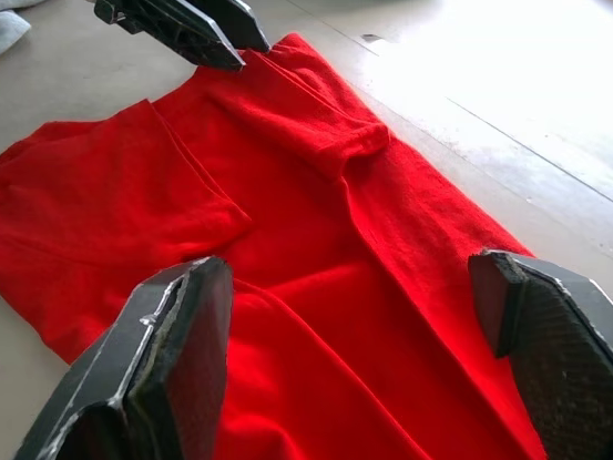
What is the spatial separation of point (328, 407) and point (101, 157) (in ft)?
0.584

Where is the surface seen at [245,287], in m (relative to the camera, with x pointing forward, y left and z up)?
(0.190, 0.026, -0.025)

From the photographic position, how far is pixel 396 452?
0.497 ft

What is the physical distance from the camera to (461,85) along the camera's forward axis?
0.284 metres

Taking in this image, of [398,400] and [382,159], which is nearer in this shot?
[398,400]

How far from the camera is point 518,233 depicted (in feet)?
0.679

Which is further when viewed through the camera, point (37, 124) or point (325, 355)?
point (37, 124)

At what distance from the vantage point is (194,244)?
0.210 m

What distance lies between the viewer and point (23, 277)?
0.643 ft

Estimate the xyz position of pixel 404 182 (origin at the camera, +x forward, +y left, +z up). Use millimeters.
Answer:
(226, -51, 25)

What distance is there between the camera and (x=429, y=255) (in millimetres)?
201

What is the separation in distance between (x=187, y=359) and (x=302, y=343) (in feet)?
0.362

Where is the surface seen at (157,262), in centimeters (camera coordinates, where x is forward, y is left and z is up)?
(20.2, 6.8, -1.5)

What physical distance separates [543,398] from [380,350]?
4.17 inches

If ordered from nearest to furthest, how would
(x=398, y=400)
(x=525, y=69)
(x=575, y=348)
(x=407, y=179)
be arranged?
(x=575, y=348)
(x=398, y=400)
(x=407, y=179)
(x=525, y=69)

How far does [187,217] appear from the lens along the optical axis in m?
0.221

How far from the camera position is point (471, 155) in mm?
240

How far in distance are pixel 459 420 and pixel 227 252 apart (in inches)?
4.84

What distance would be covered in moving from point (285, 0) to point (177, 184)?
0.742 ft

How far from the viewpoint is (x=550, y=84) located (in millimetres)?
284

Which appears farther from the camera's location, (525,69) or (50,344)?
(525,69)

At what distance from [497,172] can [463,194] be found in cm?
2.8

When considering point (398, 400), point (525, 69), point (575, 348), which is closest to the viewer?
point (575, 348)
